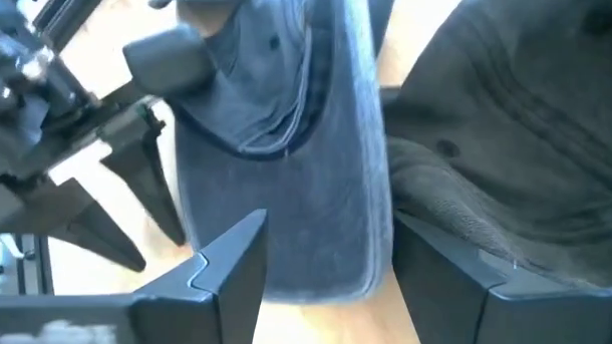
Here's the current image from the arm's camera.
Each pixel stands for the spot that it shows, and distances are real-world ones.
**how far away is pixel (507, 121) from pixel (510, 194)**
1.1 inches

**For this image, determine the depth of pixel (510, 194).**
4.7 inches

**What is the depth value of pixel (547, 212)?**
4.5 inches

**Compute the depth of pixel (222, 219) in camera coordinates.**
7.0 inches

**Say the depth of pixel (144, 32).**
11.9 inches

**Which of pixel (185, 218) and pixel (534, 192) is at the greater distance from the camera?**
pixel (185, 218)

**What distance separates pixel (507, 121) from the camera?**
4.9 inches

